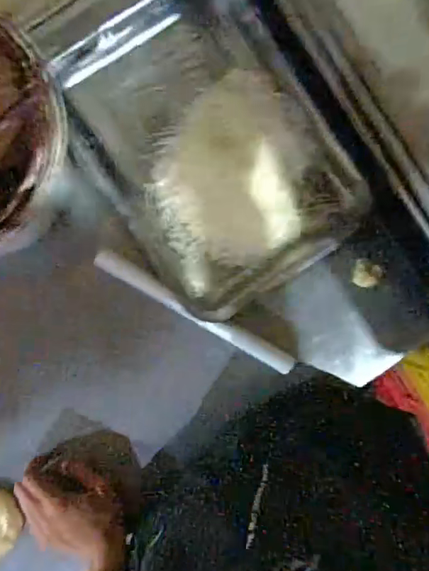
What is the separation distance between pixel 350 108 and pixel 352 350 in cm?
27.6

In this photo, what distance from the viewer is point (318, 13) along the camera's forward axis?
19.37 inches

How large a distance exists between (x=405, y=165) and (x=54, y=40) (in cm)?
45.3

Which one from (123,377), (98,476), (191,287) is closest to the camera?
(98,476)

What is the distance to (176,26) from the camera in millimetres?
617

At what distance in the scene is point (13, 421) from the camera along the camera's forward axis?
1.945 feet

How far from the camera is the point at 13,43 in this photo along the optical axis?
45.3cm

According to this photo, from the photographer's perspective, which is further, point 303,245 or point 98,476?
point 303,245

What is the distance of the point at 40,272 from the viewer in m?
0.608

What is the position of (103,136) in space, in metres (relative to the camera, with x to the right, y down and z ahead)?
(-0.129, -0.170, 0.613)

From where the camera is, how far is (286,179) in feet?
2.004

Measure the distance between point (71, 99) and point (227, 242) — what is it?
0.237m

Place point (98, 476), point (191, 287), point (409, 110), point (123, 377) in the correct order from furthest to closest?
point (123, 377), point (191, 287), point (98, 476), point (409, 110)

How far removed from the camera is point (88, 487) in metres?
0.542

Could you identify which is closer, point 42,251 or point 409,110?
point 409,110

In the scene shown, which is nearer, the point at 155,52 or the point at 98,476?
the point at 98,476

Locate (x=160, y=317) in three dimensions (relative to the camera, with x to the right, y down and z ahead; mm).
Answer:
(-73, 45, 694)

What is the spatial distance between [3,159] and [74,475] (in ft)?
1.084

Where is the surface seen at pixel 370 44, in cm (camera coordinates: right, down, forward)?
(13.8, -21.2, 48.7)

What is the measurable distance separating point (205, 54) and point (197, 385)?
41.6 centimetres

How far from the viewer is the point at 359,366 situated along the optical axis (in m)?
0.624

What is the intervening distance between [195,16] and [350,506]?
542mm

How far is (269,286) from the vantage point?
24.12 inches
